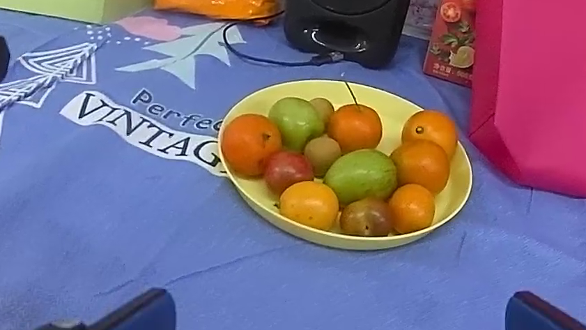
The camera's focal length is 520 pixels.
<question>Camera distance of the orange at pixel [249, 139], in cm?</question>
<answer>34.0 centimetres</answer>
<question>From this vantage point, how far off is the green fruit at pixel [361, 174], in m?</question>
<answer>0.330 metres</answer>
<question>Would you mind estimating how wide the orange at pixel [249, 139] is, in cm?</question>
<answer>3.6 centimetres</answer>
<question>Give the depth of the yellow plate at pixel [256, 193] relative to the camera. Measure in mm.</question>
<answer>340 millimetres</answer>
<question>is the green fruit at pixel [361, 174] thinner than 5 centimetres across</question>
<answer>yes</answer>
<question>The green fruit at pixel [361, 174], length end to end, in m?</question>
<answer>0.047 metres</answer>
